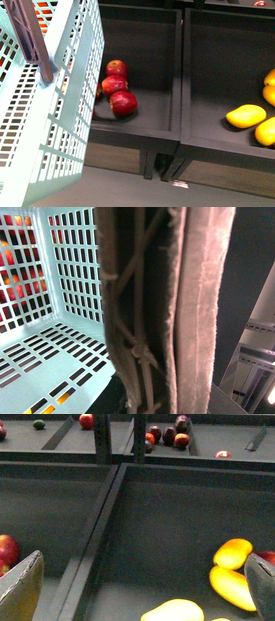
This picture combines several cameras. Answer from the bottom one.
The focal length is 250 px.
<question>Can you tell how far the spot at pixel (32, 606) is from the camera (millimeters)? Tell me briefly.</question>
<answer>I'd say 89mm.</answer>
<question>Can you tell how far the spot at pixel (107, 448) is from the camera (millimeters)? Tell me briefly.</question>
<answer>I'd say 854mm.</answer>
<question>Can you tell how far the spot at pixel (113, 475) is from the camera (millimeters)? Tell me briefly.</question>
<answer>I'd say 861mm.</answer>
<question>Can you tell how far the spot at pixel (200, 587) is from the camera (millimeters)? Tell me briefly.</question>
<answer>I'd say 570mm.</answer>
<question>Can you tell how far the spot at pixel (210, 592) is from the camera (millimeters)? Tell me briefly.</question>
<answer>I'd say 559mm.</answer>
